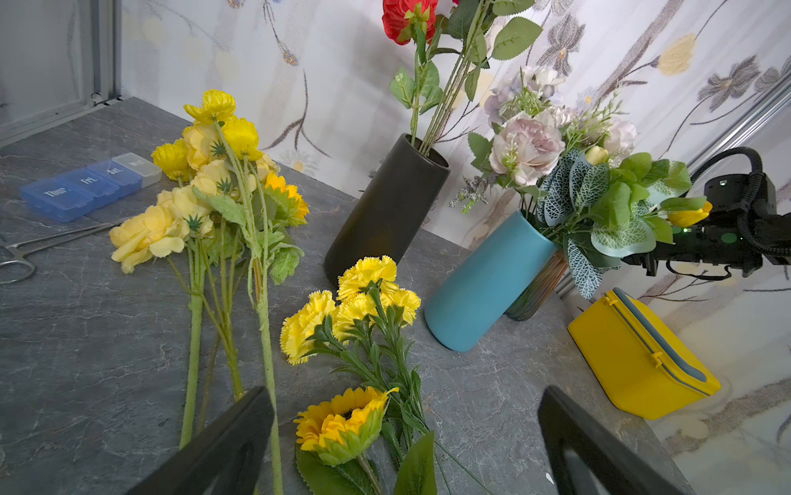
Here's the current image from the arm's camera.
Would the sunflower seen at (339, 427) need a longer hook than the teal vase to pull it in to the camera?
No
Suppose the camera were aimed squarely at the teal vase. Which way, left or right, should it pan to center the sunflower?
Left
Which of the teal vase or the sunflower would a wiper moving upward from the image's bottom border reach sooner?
The sunflower
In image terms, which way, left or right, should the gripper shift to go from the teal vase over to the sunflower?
Left
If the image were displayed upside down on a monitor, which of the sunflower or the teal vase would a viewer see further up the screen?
The sunflower
